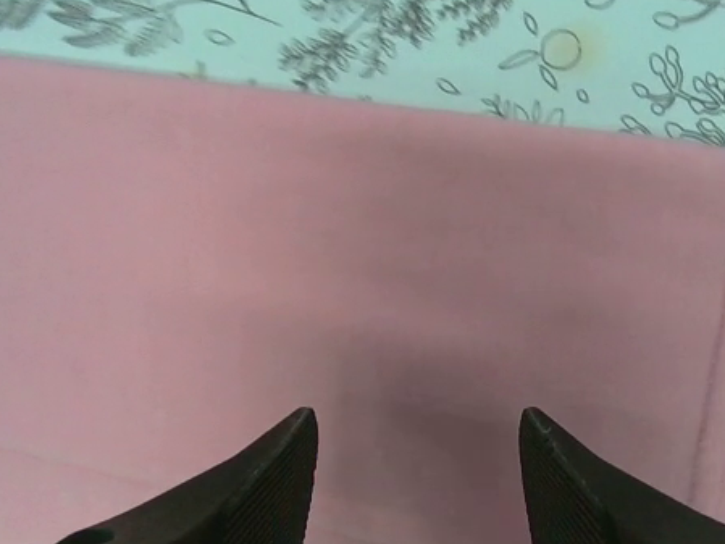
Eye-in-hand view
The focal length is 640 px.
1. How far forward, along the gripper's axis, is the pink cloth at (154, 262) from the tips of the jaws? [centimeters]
Roughly 4.8 cm.
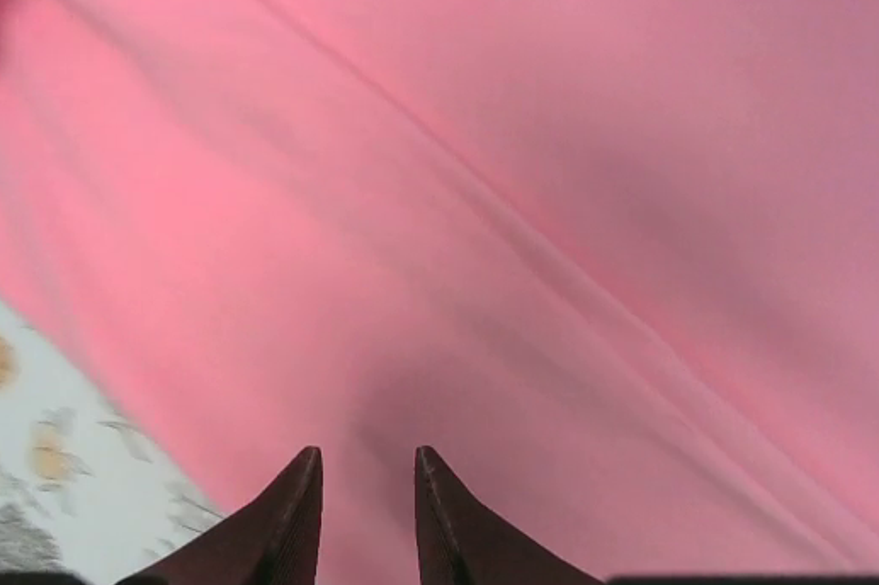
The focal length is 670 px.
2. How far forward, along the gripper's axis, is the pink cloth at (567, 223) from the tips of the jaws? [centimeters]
Roughly 3.8 cm.
